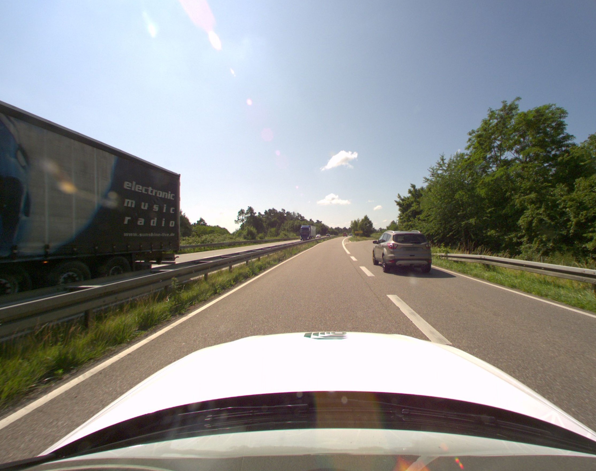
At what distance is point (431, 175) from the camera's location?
77.0 feet

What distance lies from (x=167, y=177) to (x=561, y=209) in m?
21.9

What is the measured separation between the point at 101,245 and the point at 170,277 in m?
2.54

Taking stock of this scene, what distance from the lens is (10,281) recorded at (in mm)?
5392

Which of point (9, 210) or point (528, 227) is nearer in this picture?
point (9, 210)

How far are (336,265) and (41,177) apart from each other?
10427mm

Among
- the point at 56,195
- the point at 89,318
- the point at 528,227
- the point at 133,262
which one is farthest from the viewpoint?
the point at 528,227

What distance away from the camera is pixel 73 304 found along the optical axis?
3965mm

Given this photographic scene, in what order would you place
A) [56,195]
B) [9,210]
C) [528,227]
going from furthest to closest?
[528,227] > [56,195] > [9,210]

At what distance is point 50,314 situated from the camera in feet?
11.8

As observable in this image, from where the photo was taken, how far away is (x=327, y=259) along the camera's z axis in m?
16.3

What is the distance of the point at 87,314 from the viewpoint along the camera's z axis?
14.9 feet

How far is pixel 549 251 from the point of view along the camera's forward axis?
1611 centimetres

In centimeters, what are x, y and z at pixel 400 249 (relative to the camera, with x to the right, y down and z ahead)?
(365, 47, 886)

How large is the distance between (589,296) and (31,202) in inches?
460

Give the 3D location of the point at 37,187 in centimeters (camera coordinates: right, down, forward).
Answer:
(-526, -96, 584)

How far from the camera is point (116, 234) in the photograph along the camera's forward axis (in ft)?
25.4

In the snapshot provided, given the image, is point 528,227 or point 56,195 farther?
point 528,227

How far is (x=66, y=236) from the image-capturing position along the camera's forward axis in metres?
6.40

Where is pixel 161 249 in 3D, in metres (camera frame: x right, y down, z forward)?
(-4.77, 0.49, 9.77)

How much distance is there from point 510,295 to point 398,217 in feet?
91.2

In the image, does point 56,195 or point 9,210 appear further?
point 56,195

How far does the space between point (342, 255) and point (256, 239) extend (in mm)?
31606
